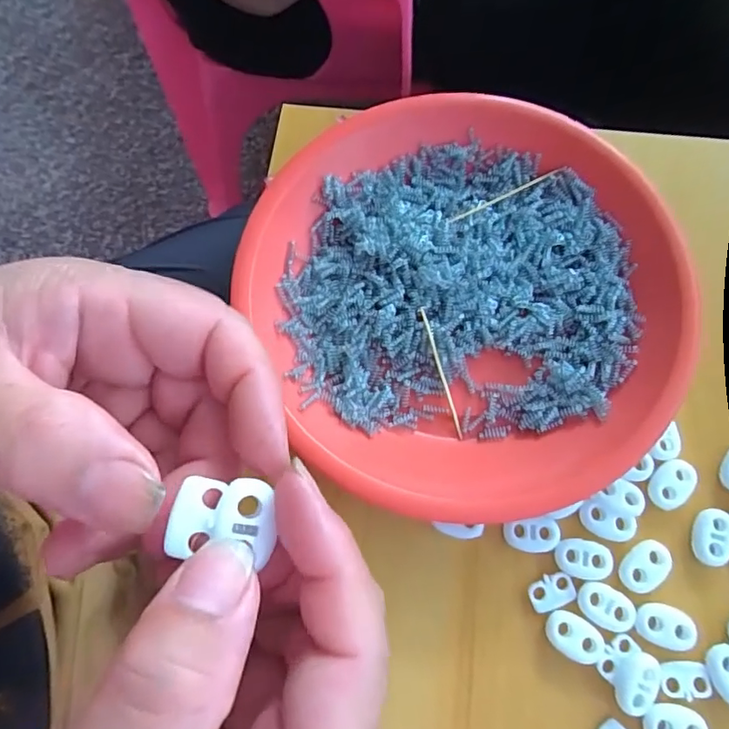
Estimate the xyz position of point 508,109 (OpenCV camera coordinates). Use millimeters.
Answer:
(69, -123, 258)

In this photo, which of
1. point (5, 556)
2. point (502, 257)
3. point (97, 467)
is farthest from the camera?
point (502, 257)

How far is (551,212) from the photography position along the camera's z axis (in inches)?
9.98

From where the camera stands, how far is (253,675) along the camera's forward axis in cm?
13.9

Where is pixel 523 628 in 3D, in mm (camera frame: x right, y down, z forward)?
(64, 106, 216)

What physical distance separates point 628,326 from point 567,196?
0.068 metres

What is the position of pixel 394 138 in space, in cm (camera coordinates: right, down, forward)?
(1.4, -11.0, 26.2)

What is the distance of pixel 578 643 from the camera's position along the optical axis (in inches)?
8.27

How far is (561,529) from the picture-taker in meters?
0.224

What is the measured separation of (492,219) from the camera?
256 mm

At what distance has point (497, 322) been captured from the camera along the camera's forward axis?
24.3 centimetres

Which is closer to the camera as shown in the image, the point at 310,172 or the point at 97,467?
the point at 97,467

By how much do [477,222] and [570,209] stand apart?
44mm

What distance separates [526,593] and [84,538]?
168 millimetres

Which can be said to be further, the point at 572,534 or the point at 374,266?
the point at 374,266

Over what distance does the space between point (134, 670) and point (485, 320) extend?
189 mm

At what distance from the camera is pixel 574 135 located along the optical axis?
251 millimetres

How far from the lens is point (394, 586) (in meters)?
0.222

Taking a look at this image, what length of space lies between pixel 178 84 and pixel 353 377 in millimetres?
637

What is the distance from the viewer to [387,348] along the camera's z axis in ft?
0.803

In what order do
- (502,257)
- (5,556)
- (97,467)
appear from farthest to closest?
1. (502,257)
2. (5,556)
3. (97,467)

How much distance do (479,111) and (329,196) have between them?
0.274 feet

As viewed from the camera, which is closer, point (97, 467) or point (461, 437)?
point (97, 467)
